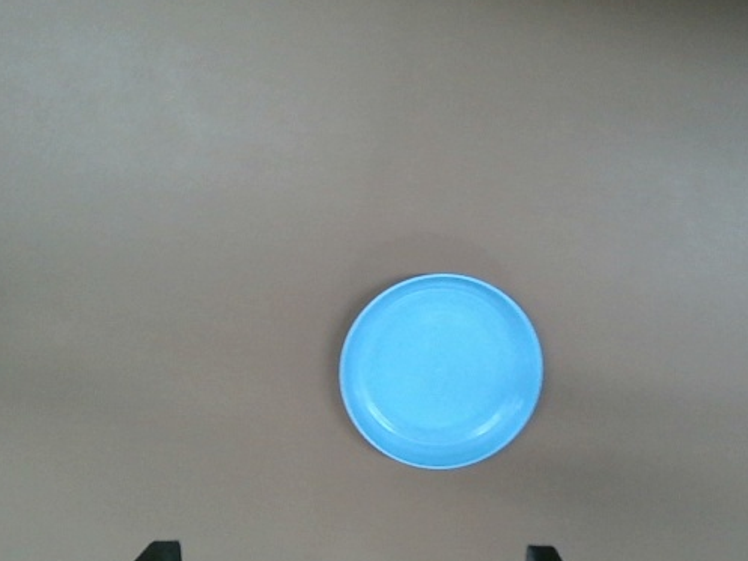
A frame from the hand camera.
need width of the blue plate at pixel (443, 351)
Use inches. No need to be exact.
About 8 inches
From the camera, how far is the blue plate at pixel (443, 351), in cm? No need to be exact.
About 58 centimeters
